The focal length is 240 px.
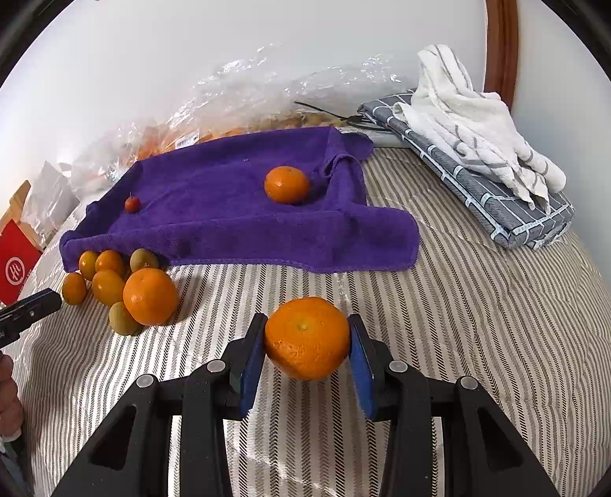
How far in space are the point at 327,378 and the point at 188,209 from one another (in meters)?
0.22

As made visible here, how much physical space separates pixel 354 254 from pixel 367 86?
30.4 cm

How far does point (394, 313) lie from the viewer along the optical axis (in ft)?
0.47

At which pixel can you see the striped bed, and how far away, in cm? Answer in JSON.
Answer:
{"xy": [480, 325], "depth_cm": 12.6}

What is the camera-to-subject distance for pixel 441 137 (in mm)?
224

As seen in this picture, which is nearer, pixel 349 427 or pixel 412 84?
pixel 349 427

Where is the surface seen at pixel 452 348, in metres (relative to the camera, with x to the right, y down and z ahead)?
(0.090, 0.060, 0.120)

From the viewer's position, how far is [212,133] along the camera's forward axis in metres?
0.36

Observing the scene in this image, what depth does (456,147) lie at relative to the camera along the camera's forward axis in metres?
0.21

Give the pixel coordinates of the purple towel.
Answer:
(239, 211)

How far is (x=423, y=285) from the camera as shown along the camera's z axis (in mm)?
156

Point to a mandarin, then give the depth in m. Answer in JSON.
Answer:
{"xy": [307, 337], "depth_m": 0.095}

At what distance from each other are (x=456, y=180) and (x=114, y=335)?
34.9cm

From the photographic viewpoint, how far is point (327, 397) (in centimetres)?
11.1

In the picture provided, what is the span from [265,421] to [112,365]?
0.422 ft

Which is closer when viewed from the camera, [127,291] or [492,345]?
[492,345]

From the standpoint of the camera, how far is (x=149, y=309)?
0.13 m

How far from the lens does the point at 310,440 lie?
95 mm

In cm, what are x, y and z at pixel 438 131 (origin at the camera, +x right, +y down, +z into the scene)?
(15.2, -13.7, 22.7)

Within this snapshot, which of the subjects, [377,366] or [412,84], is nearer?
[377,366]
